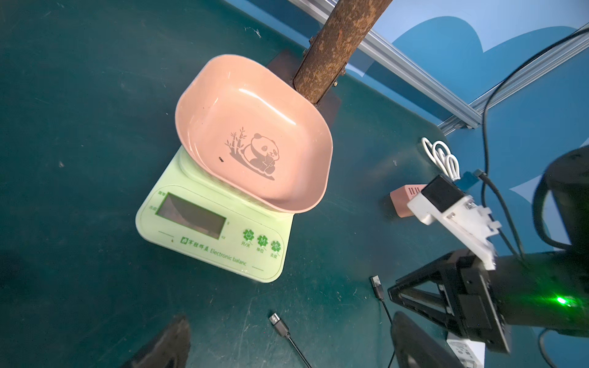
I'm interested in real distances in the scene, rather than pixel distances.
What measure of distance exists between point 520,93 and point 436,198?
65.3 centimetres

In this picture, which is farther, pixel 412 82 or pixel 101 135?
pixel 412 82

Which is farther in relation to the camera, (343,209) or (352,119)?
(352,119)

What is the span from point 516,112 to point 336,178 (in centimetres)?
62.0

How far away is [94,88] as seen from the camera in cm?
19.3

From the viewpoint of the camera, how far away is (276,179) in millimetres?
215

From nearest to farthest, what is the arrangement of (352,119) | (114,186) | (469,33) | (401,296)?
1. (114,186)
2. (401,296)
3. (352,119)
4. (469,33)

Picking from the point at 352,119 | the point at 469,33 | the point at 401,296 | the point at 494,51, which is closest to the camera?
the point at 401,296

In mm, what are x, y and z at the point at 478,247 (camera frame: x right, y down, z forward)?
(169, 41, 185)

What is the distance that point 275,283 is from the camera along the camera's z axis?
0.213m

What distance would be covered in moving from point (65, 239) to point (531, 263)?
370 millimetres

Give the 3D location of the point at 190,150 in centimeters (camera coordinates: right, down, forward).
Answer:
(-7.5, -3.4, 15.5)

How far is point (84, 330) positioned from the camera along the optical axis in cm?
13.6

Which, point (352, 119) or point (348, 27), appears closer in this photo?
point (348, 27)

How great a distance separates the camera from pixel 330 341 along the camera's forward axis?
8.66 inches

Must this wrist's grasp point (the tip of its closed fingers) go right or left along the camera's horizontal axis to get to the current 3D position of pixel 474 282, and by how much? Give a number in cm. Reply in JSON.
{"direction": "right", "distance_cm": 16.2}

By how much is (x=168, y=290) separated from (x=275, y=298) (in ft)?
0.314

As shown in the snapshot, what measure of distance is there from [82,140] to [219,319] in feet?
0.600

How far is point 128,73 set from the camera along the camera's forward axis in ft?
0.707

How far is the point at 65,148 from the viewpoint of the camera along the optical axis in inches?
6.55

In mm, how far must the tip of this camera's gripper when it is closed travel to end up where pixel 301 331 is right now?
136

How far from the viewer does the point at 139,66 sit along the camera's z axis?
0.734 ft

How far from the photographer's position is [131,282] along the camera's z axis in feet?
0.513

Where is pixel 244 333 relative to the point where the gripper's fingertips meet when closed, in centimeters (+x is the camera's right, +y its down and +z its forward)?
(-4.1, 6.1, 8.7)

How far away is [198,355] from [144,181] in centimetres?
14.5

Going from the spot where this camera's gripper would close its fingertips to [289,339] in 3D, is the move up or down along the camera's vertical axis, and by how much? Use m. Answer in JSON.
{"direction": "down", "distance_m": 0.076}

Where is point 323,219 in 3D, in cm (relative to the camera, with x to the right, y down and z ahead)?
(4.4, 2.6, 27.6)
